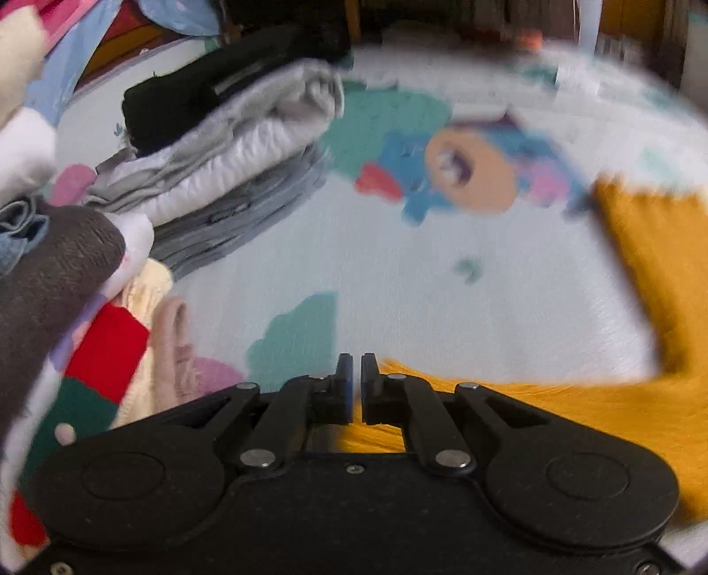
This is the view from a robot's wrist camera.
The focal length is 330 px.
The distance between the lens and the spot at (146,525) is 0.036 m.
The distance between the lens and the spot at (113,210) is 0.200 m.
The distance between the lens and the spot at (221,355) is 0.236 m.
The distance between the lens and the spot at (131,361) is 0.166 m.
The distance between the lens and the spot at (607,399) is 0.168 m.
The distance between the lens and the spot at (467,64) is 0.601 m.
